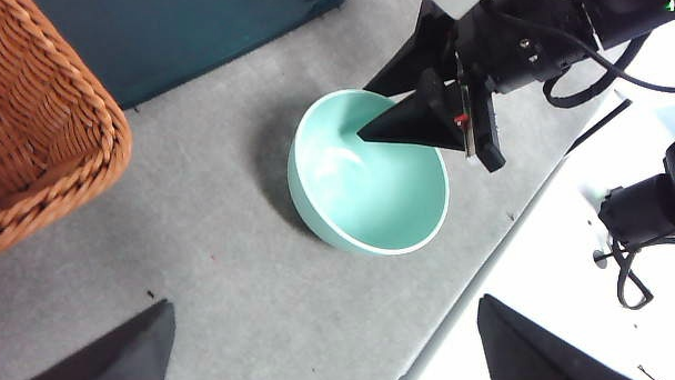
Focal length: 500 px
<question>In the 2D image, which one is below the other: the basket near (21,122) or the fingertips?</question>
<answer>the fingertips</answer>
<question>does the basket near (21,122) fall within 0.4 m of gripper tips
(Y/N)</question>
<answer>Y</answer>
